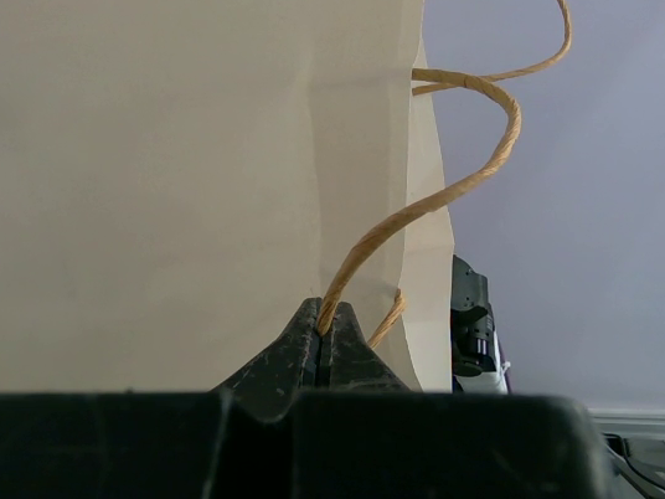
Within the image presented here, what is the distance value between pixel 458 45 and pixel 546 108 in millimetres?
171

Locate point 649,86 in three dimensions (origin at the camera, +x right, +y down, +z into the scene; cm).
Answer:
(46.3, -23.8, 69.4)

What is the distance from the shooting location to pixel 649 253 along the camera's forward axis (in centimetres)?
74.3

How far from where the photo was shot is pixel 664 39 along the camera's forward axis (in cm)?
67.6

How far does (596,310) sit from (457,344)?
415 millimetres

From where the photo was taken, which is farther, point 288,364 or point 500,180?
point 500,180

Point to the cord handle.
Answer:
(455,191)

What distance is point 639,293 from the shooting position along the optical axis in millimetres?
761

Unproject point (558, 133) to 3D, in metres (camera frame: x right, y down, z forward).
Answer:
(0.352, -0.180, 0.747)

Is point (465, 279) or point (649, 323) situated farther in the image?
point (649, 323)

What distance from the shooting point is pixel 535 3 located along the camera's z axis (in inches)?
28.52

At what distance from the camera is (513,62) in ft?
2.46

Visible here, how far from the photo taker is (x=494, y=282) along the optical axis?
0.83 m

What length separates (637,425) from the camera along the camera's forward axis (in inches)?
30.74

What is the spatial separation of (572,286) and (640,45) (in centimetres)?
37.3

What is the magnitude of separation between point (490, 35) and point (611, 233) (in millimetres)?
365

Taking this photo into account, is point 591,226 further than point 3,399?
Yes

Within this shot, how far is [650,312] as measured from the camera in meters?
0.76
